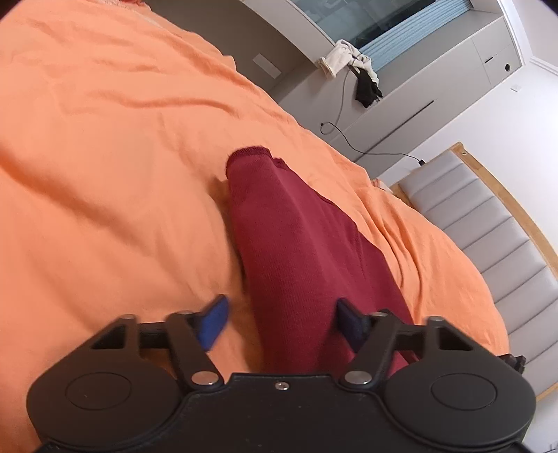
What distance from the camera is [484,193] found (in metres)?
1.077

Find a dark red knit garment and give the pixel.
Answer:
(296, 244)

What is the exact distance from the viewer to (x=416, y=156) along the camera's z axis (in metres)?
1.860

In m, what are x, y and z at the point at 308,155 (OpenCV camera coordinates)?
(0.048, -0.172, 0.506)

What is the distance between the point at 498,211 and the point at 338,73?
126.5 cm

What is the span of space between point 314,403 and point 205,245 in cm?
12.5

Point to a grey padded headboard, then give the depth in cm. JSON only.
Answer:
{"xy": [488, 227], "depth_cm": 99.2}

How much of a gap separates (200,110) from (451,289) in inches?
25.22

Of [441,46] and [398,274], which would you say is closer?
[398,274]

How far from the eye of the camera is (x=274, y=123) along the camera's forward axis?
439 millimetres

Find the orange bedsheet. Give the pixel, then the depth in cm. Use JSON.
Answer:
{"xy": [105, 139], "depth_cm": 13.0}

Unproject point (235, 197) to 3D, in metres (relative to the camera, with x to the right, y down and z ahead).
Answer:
(-0.037, -0.032, 0.191)

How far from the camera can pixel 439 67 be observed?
1366 mm

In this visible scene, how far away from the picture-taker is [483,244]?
98.0cm

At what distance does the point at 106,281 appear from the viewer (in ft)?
0.304

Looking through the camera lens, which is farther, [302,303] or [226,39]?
[226,39]

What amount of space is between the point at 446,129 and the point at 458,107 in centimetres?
24.4

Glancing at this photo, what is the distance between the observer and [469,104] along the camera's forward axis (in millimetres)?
1570

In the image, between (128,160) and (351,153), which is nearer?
(128,160)

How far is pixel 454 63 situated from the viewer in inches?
52.45
